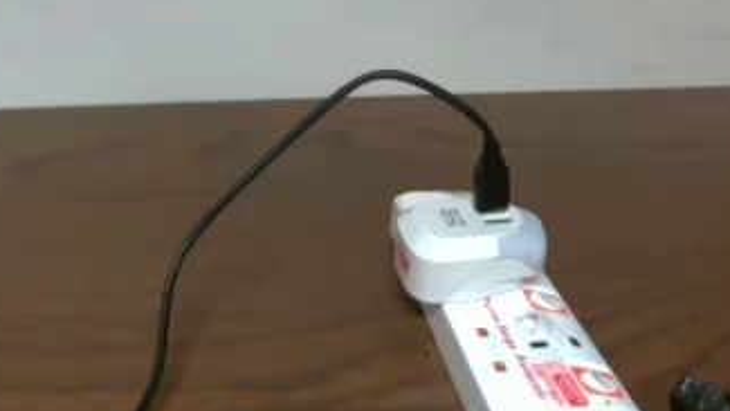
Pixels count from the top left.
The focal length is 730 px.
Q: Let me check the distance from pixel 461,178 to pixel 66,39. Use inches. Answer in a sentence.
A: Taking depth into account, pixel 461,178 and pixel 66,39 are 12.9 inches apart.
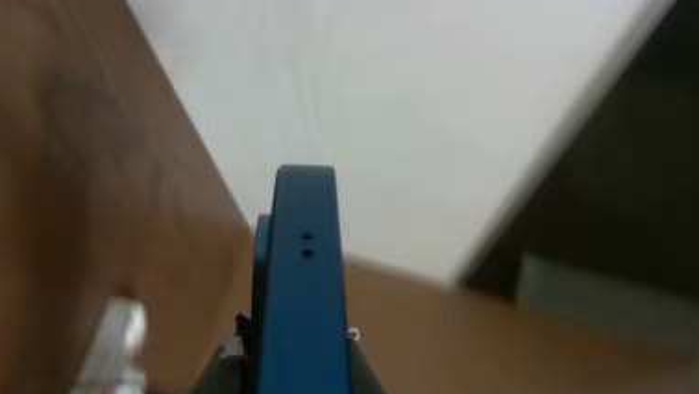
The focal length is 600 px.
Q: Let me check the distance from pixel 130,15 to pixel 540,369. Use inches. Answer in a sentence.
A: Taking depth into account, pixel 130,15 and pixel 540,369 are 31.2 inches apart.
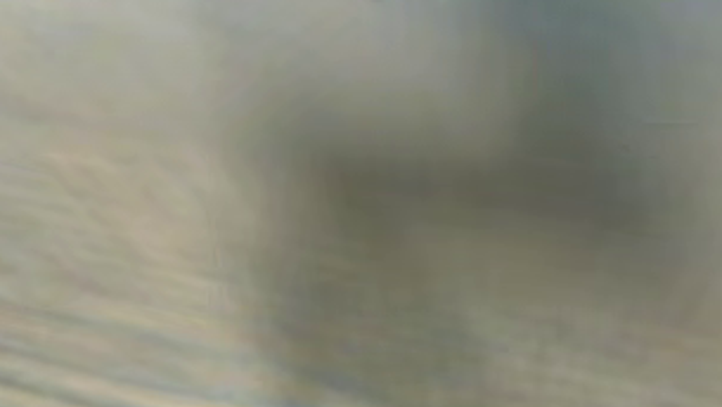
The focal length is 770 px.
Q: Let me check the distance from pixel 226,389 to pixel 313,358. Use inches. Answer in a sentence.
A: Taking depth into account, pixel 226,389 and pixel 313,358 are 1.0 inches apart.
